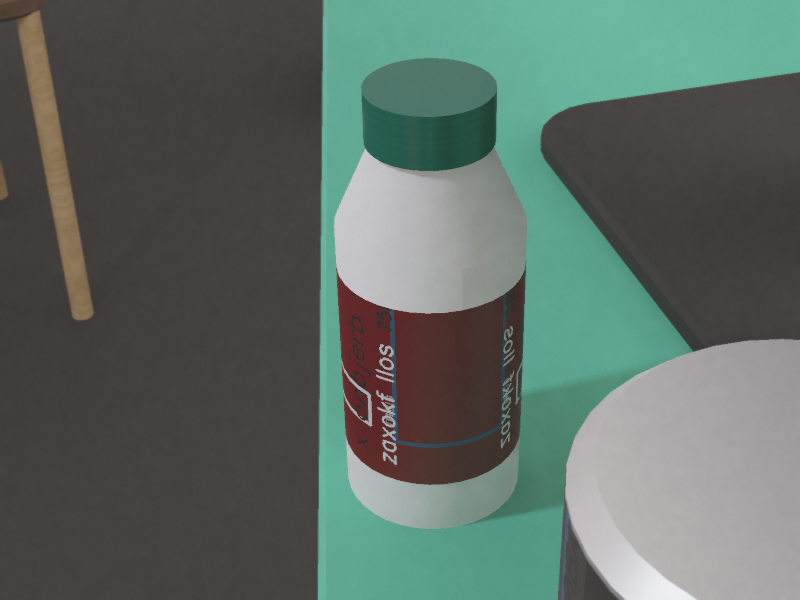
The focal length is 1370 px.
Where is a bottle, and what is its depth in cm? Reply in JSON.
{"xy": [431, 299], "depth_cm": 30.6}
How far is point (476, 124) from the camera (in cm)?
29.4
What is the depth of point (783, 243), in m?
0.435
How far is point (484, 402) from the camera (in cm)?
32.7
